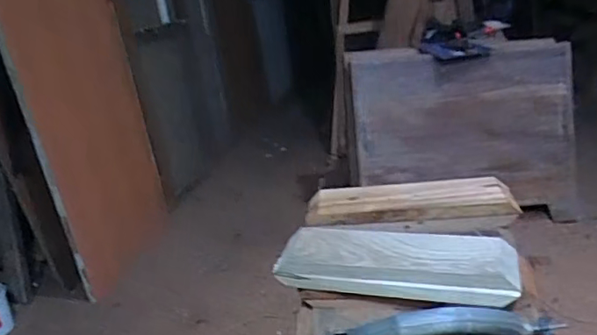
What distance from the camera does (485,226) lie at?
1.008m

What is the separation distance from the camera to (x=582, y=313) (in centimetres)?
204.9

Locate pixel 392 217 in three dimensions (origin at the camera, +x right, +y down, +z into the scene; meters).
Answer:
(0.179, 0.097, 1.034)

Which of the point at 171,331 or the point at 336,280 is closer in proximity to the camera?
the point at 336,280

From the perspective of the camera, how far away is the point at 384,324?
616mm

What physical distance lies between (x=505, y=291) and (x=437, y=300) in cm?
10.4

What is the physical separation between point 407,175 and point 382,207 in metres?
1.838

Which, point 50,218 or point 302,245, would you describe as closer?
point 302,245

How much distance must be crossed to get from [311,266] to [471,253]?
267 millimetres

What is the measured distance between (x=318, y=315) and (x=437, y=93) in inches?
80.85

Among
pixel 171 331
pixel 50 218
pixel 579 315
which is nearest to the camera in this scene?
pixel 579 315

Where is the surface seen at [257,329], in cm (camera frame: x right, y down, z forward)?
(-17.3, 68.7, 229.5)

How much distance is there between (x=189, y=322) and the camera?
2.368 meters

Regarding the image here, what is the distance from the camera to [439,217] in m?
1.017

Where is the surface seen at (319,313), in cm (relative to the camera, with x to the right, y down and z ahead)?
(3.7, 26.0, 96.2)

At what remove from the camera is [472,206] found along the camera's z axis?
1.016 meters

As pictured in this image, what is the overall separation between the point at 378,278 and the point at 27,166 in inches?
84.59

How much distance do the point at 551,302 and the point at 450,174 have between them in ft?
3.156

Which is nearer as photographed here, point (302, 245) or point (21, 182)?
point (302, 245)

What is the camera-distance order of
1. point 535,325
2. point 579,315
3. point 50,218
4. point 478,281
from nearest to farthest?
point 535,325, point 478,281, point 579,315, point 50,218

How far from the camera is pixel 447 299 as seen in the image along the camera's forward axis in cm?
86.5

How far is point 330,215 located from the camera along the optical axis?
1052 millimetres

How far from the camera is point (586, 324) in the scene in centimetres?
200.6
